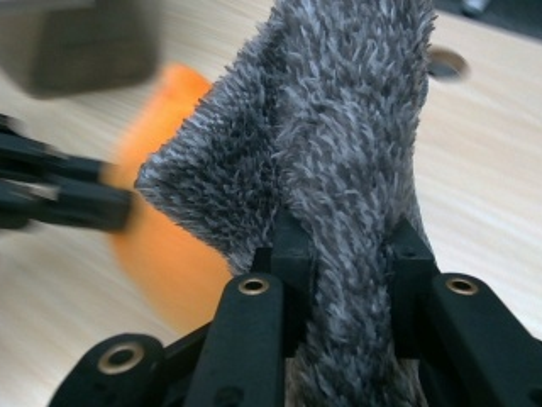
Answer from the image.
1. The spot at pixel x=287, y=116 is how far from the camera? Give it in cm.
8.8 cm.
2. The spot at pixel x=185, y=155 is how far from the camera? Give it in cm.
9.3 cm.
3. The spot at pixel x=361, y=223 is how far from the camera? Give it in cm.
7.7 cm.
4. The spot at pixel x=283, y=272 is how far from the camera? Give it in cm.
7.5 cm.
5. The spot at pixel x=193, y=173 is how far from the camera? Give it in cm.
9.5 cm.
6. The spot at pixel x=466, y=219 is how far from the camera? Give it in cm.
25.3 cm.
